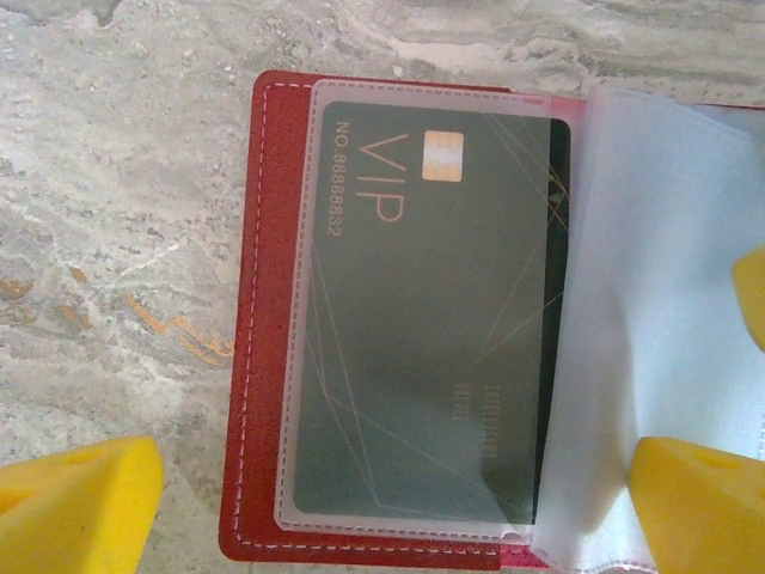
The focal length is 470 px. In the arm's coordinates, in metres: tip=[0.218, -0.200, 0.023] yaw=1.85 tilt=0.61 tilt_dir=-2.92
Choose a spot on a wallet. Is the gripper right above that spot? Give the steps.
Wallet: at (412, 208)
Going straight down, the gripper lands at: (394, 459)
Gap right in the picture ≈ 0.005 m
Gap up in the picture ≈ 0.054 m
Picture right, in the arm's axes = (cos(yaw), sin(yaw)) = (cos(1.85), sin(1.85)) = (-0.276, 0.961)
Picture up, in the arm's axes = (-sin(yaw), cos(yaw)) = (-0.961, -0.276)
Move = gap right × picture right + gap up × picture up = 0.005 × (-0.276, 0.961) + 0.054 × (-0.961, -0.276) = (-0.053, -0.010) m
Goal = tip + move = (0.218, -0.200) + (-0.053, -0.010) = (0.165, -0.210) m
Distance to move = √((-0.053)² + (-0.010)²) = 0.054 m
Lined up (within 0.02 m)? 0.054 ≥ 0.02, so no
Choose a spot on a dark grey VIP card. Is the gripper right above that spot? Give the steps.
Dark grey VIP card: at (442, 214)
Going straight down, the gripper lands at: (394, 459)
Gap right in the picture ≈ 0.011 m
Gap up in the picture ≈ 0.052 m
Picture right, in the arm's axes = (cos(yaw), sin(yaw)) = (cos(1.85), sin(1.85)) = (-0.276, 0.961)
Picture up, in the arm's axes = (-sin(yaw), cos(yaw)) = (-0.961, -0.276)
Move = gap right × picture right + gap up × picture up = 0.011 × (-0.276, 0.961) + 0.052 × (-0.961, -0.276) = (-0.053, -0.004) m
Goal = tip + move = (0.218, -0.200) + (-0.053, -0.004) = (0.165, -0.204) m
Distance to move = √((-0.053)² + (-0.004)²) = 0.053 m
Lined up (within 0.02 m)? 0.053 ≥ 0.02, so no
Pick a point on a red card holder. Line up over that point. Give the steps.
Red card holder: at (254, 537)
Going straight down, the gripper lands at: (394, 459)
Gap right in the picture ≈ -0.030 m
Gap up in the picture ≈ -0.016 m
Picture right, in the arm's axes = (cos(yaw), sin(yaw)) = (cos(1.85), sin(1.85)) = (-0.276, 0.961)
Picture up, in the arm's axes = (-sin(yaw), cos(yaw)) = (-0.961, -0.276)
Move = gap right × picture right + gap up × picture up = -0.030 × (-0.276, 0.961) + (-0.016) × (-0.961, -0.276) = (0.024, -0.024) m
Goal = tip + move = (0.218, -0.200) + (0.024, -0.024) = (0.242, -0.224) m
Distance to move = √(0.024² + (-0.024)²) = 0.034 m
Lined up to begin with (within 0.02 m)? 0.034 ≥ 0.02, so no
